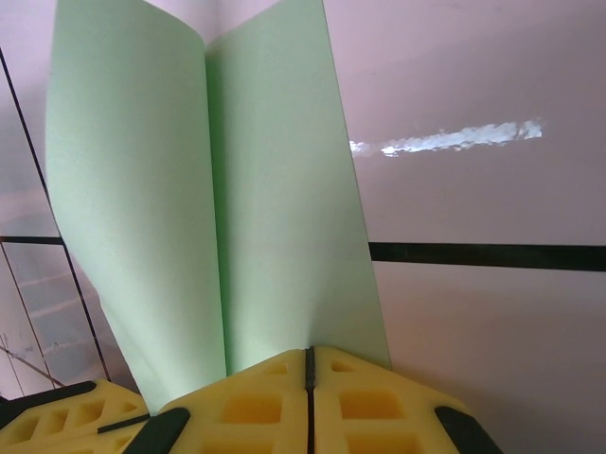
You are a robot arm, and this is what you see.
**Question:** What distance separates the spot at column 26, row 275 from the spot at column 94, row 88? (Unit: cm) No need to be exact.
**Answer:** 20 centimetres

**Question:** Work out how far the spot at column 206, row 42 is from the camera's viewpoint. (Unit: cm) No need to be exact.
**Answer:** 9 centimetres

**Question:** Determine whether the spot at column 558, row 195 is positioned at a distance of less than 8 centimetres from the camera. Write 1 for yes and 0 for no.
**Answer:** 1

